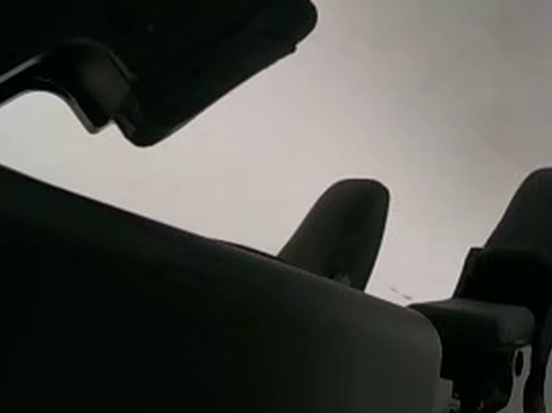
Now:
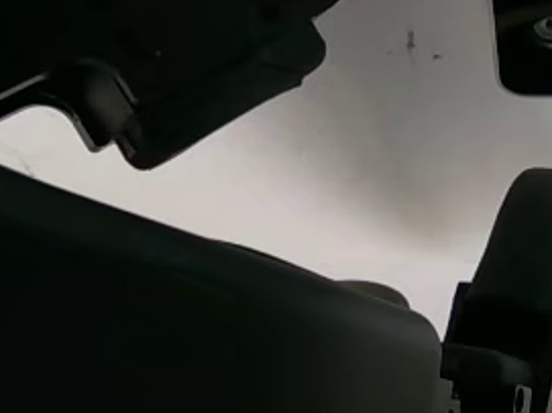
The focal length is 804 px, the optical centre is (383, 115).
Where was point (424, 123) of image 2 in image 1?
[497, 11]
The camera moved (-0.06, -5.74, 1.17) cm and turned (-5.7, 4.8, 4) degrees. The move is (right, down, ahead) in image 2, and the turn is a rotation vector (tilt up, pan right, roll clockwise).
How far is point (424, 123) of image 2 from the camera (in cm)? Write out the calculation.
Same point in image 1: (497, 11)
Lens distortion: small
Without the rotation = (497, 11) rotated by (5.7, -4.8, -4) degrees = (420, -76)
Disparity in y = -76 - 123 = -199 px
Pixels from centre = -76 - 115 = -191 px
Depth = (focal length * move down - pixels from centre * move ahead) / disparity = (804 * (-5.74) - (-191) * 1.17) / (-199) = (-4614.96 - (-223.47)) / (-199) = -4391.49 / (-199) = 22.1 cm
